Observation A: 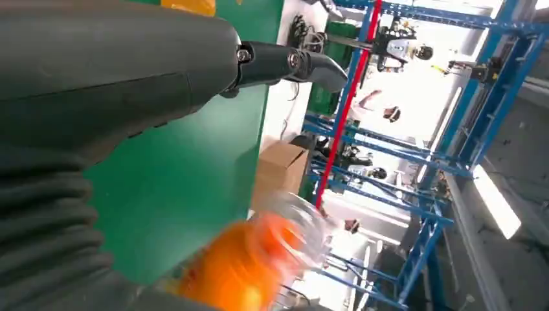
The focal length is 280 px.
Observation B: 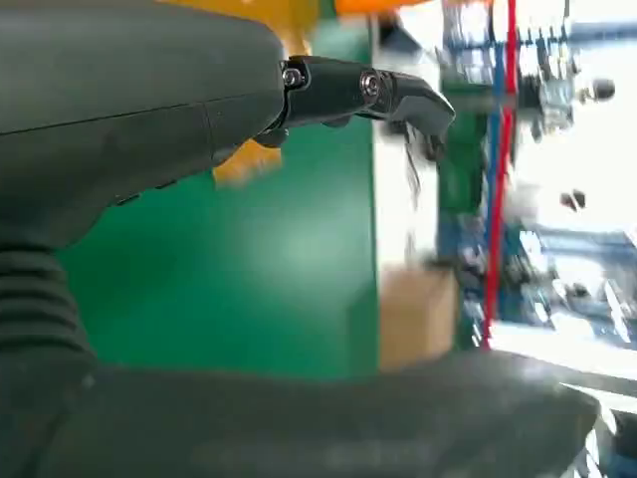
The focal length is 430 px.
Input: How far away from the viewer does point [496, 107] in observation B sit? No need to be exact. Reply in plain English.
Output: I'd estimate 2.03 meters.
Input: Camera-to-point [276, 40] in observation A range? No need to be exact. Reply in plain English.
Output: 0.79 meters, roughly.
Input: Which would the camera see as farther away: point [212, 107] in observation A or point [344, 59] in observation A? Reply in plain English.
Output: That would be point [344, 59] in observation A.
